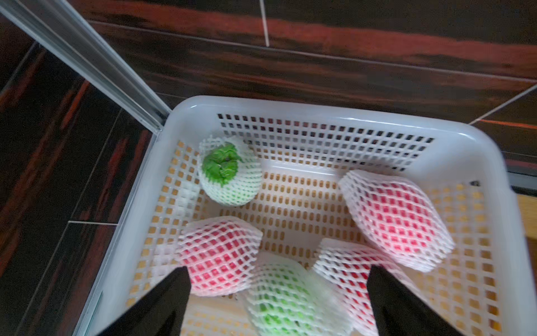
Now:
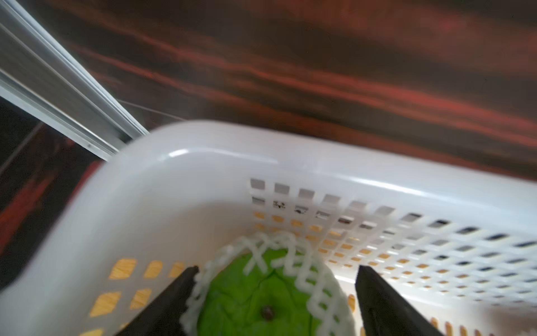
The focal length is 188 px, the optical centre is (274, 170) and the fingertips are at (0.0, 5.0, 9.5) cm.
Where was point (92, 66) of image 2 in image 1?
[144, 76]
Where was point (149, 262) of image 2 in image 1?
[188, 145]
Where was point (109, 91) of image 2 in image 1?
[152, 88]
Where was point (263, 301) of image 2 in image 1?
[226, 157]
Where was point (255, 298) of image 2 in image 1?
[223, 156]
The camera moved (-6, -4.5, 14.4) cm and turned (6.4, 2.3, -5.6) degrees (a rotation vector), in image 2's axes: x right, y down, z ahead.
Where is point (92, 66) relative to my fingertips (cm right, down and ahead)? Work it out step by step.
Match in image 1: (144, 76)
Lens distortion: small
With the camera's turn undone = (144, 76) rotated by (-6.4, -2.3, 5.6) degrees = (148, 87)
Parallax in x = 148 − 92 = 56 px
Pixels from centre = 148 − 274 = -126 px
Depth = (focal length × move right − pixels from centre × move ahead) ÷ parallax = (188 × (-6) − (-126) × 14.4) ÷ 56 = (-1128 − (-1814.4)) ÷ 56 = 686.4 ÷ 56 = 12.3 cm
Right of the camera ≈ -12.0 cm
Down from the camera ≈ -6.3 cm
Offset = (right, down, depth) − fingertips = (-12.0, -6.3, 12.3) − (0.0, 5.0, 9.5) = (-12.0, -11.3, 2.8) cm
Between the fingers? no
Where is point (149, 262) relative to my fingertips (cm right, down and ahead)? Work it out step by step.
Match in image 1: (188, 145)
Lens distortion: small, but non-square pixels can throw off triangulation
Depth by eye ≈ 7.7 cm
Right of the camera ≈ -5.2 cm
Down from the camera ≈ 3.6 cm
Offset = (right, down, depth) − fingertips = (-5.2, 3.6, 7.7) − (0.0, 5.0, 9.5) = (-5.2, -1.4, -1.8) cm
Between the fingers? no
